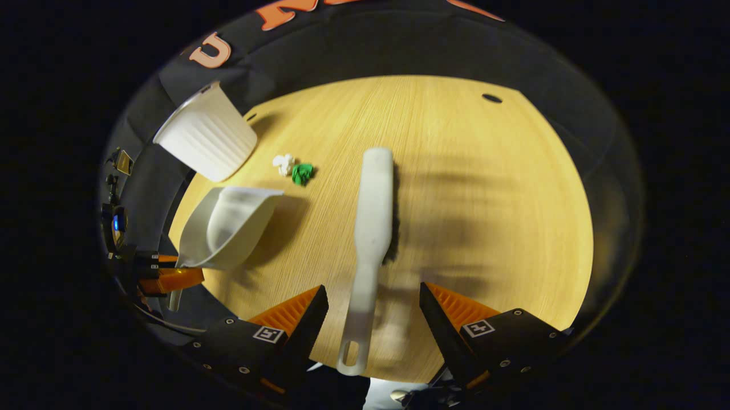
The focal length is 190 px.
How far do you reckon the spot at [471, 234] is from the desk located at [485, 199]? 5.1 cm
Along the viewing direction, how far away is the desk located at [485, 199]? 17.7 cm
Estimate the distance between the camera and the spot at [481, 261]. 15.2 cm
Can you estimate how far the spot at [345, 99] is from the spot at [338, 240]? 35.5 cm
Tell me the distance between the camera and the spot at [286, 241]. 21.2 cm
